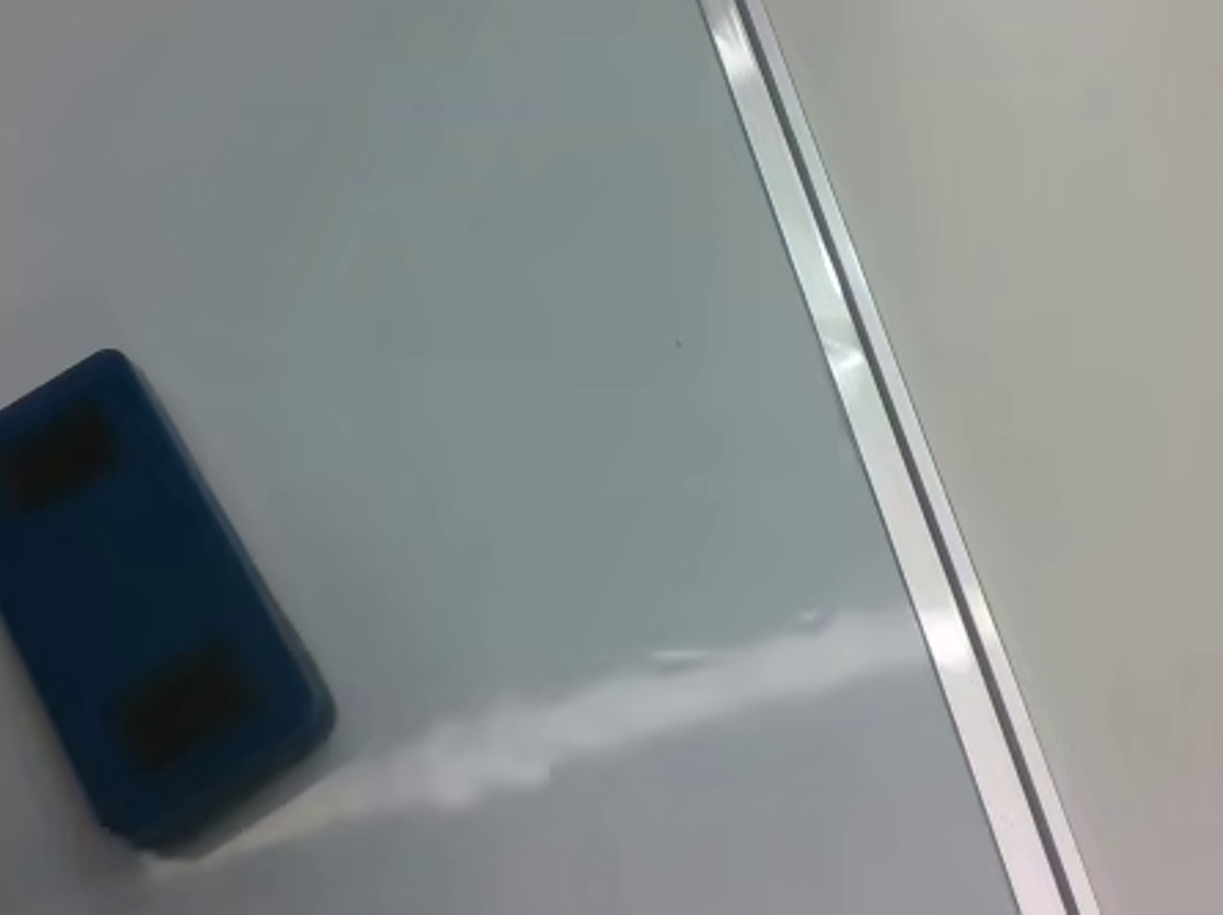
[request] In this picture, how far from the camera is the eraser? Round it. Say it as you would aloud.
[reply] Forty centimetres
[request] I'm about to grab the eraser. How wide is it? Round it. Say it as you would aloud.
[reply] Six centimetres
[request] Estimate the actual length of the eraser. Round it. Say it as you would aloud.
[reply] Twelve centimetres
[request] how far away is the pale tabletop from the camera in this shot
Round it. Say it as you would aloud.
[reply] Forty-five centimetres
